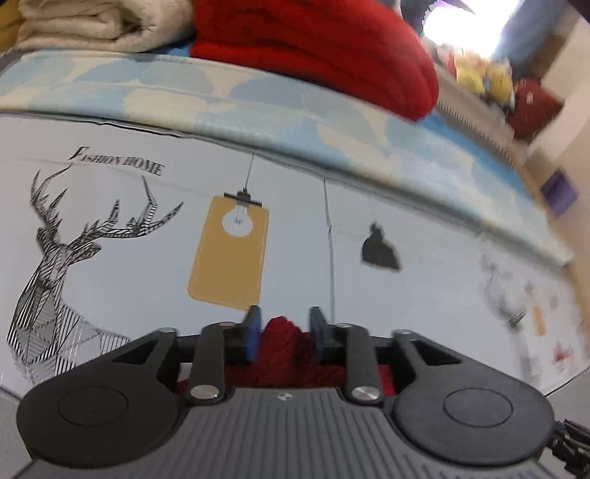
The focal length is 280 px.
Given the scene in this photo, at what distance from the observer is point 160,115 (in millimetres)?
304

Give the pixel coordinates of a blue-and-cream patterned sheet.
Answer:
[221, 95]

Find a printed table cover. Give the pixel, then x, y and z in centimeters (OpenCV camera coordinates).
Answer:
[110,294], at (-13.9, 3.8, 18.2)

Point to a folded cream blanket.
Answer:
(92, 26)

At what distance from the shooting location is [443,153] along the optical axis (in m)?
0.551

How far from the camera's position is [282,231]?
0.906 feet

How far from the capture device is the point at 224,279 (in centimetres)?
22.6

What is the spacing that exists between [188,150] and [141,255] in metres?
0.146

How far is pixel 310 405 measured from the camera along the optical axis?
0.186 feet

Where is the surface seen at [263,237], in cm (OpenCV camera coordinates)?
(-2.3, -0.8, 26.4)

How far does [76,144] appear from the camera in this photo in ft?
0.798

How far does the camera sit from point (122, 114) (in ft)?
0.939

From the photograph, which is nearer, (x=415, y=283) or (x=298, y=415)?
(x=298, y=415)

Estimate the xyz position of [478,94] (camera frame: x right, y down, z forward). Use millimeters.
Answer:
(850, -677, 865)

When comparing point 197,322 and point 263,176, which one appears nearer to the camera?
point 197,322

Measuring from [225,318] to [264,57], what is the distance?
1.672ft

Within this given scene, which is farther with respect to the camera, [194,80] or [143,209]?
[194,80]

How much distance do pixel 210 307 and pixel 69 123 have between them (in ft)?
1.062

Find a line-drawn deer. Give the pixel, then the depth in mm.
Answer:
(55, 265), 172 mm

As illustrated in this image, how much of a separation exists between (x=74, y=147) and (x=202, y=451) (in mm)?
349

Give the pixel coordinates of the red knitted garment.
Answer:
(281, 345)

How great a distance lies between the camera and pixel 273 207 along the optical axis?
289 mm
